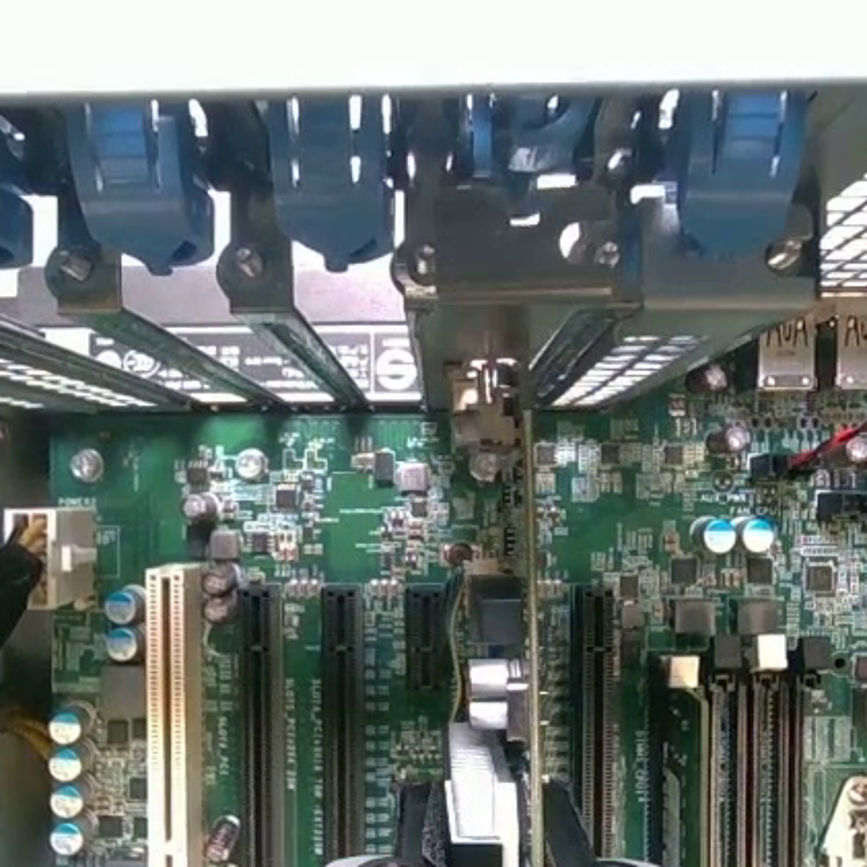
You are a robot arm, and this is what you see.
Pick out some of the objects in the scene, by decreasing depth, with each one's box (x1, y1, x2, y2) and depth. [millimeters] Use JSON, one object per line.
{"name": "blue silver capacitor", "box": [105, 626, 144, 663], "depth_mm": 199}
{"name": "blue silver capacitor", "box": [103, 585, 146, 626], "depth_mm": 199}
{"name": "black expansion slot", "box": [570, 585, 618, 857], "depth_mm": 198}
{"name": "blue silver capacitor", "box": [49, 811, 97, 857], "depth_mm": 198}
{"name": "black expansion slot", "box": [404, 585, 451, 690], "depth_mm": 195}
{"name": "black expansion slot", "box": [321, 587, 365, 861], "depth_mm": 195}
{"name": "blue silver capacitor", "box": [733, 517, 776, 556], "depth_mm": 194}
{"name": "white power connector", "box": [4, 507, 97, 610], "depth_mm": 187}
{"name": "blue plastic clip", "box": [467, 95, 597, 214], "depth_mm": 83}
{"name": "blue plastic clip", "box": [266, 97, 393, 272], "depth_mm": 81}
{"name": "blue plastic clip", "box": [64, 103, 214, 276], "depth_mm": 79}
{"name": "blue plastic clip", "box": [669, 91, 807, 255], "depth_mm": 78}

